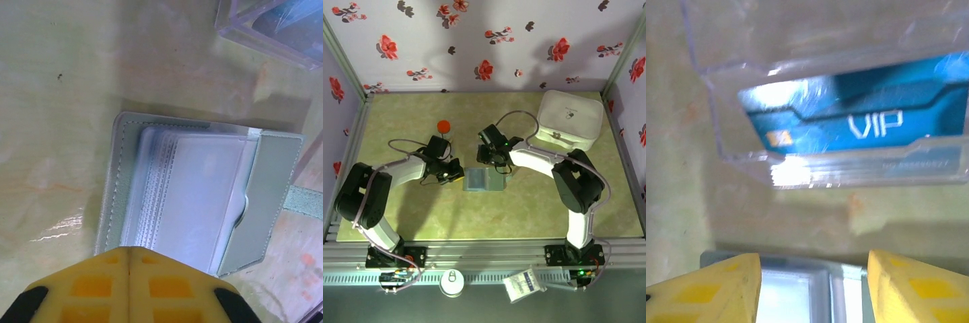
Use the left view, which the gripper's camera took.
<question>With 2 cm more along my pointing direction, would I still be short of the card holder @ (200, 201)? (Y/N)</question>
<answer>Y</answer>
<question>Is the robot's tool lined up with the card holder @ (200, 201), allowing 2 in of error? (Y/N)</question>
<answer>Y</answer>
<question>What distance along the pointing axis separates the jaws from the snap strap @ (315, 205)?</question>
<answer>About 9.2 cm</answer>
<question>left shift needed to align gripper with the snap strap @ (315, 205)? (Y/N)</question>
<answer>N</answer>
